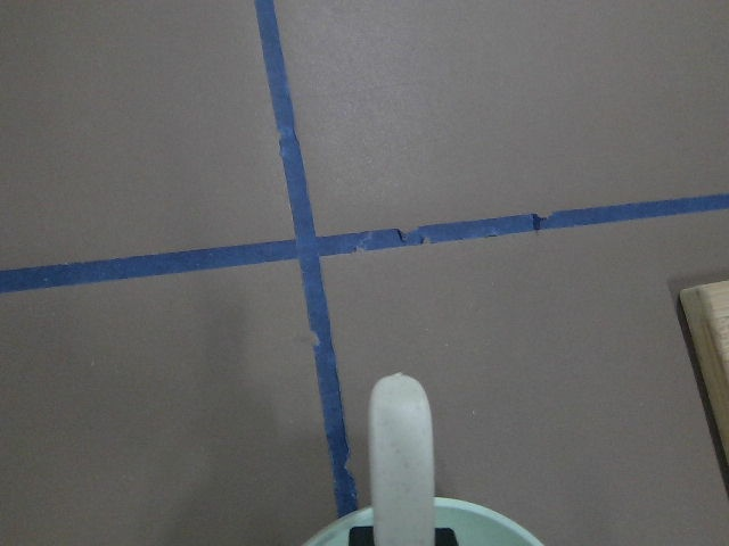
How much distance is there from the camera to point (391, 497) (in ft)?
0.439

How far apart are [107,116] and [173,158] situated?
3.6 cm

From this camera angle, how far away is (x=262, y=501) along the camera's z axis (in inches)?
8.98

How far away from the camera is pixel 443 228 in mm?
275

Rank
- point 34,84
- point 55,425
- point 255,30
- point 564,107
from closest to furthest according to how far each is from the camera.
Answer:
1. point 55,425
2. point 34,84
3. point 255,30
4. point 564,107

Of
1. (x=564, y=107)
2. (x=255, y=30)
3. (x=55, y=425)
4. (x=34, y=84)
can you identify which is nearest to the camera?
(x=55, y=425)

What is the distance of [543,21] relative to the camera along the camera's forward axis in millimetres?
320

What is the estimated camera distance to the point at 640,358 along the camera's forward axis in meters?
0.284

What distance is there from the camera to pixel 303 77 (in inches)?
10.87

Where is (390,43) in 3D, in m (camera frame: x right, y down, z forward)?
(0.014, -0.129, 0.293)

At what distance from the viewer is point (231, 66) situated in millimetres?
269

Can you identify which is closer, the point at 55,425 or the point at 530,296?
the point at 55,425

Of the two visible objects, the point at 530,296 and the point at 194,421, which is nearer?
the point at 194,421

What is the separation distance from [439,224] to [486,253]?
29 millimetres

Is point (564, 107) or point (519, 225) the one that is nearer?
point (519, 225)

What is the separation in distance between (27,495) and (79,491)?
0.75 inches

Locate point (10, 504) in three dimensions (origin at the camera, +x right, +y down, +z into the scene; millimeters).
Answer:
(-140, 91, 208)

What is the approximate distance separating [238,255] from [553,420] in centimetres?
17.5

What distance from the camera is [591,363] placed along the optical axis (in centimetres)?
27.7

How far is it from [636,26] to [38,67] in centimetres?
34.4

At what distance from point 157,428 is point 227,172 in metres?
0.121

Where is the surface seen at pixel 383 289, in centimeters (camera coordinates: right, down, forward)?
(0.9, 0.7, 26.1)

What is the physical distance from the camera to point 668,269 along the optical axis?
0.300 meters
